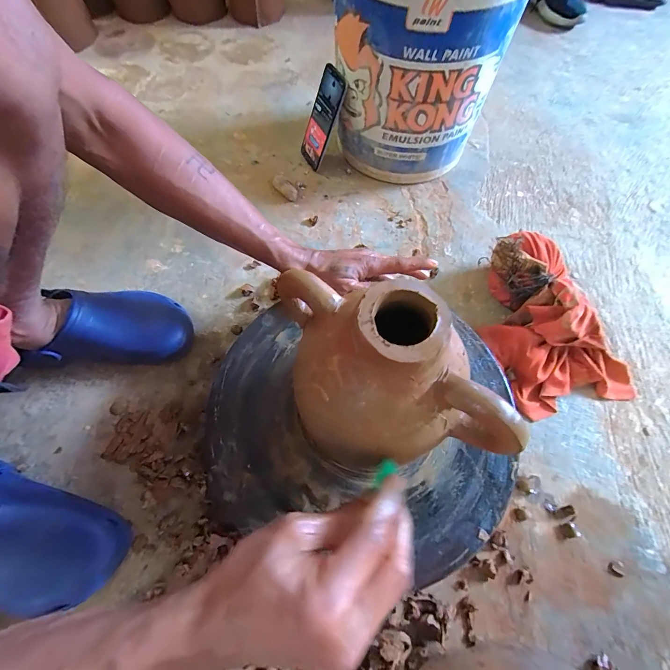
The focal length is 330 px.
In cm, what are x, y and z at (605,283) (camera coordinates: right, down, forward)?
(45.3, -8.7, 56.0)

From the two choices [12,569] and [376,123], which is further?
[376,123]

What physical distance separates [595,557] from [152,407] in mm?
591

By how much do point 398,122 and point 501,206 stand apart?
0.825ft

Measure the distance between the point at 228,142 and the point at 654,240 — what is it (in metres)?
0.83

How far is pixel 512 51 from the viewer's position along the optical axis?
86.6 cm

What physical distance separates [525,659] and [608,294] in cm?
52.5

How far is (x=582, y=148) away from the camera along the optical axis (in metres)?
0.70

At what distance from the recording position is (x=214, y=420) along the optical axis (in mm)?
373

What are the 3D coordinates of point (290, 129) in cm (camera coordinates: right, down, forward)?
(-9.5, -43.8, 71.2)

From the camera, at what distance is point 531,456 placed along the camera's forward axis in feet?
1.46

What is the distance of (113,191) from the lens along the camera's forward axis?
2.038ft

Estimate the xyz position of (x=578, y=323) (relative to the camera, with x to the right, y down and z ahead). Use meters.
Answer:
(0.327, -0.015, 0.449)

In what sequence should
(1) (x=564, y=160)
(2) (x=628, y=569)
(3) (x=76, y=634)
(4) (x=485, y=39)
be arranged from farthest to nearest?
(1) (x=564, y=160) → (4) (x=485, y=39) → (2) (x=628, y=569) → (3) (x=76, y=634)

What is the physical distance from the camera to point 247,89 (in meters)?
0.76

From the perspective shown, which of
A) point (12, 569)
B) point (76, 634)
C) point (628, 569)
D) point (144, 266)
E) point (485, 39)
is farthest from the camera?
point (144, 266)

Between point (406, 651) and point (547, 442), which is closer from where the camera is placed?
point (406, 651)

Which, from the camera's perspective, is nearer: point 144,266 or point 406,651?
point 406,651

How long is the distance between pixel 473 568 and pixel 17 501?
510 mm

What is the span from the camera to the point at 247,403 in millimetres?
376

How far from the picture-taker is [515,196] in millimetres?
647

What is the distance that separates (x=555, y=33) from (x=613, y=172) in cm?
50.4

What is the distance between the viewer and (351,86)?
0.56 meters
